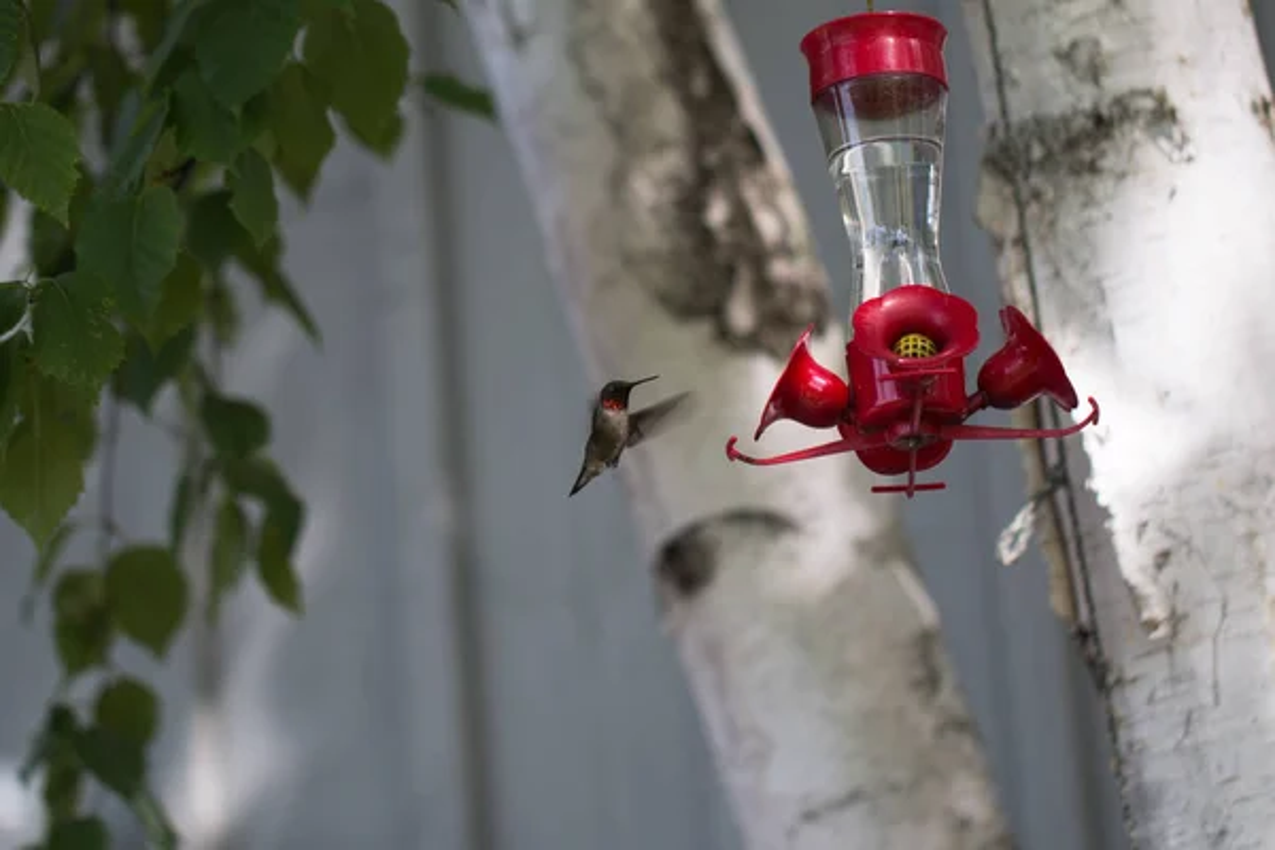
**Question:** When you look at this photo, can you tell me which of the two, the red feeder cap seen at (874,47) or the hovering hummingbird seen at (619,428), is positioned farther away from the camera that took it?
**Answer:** The hovering hummingbird

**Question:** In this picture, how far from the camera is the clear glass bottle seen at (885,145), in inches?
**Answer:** 46.2 inches

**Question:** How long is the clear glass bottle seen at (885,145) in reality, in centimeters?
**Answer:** 13.2 centimeters

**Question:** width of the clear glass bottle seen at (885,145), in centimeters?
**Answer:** 5.7 centimeters

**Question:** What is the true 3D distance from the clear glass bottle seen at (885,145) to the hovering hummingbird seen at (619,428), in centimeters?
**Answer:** 18.9 centimeters

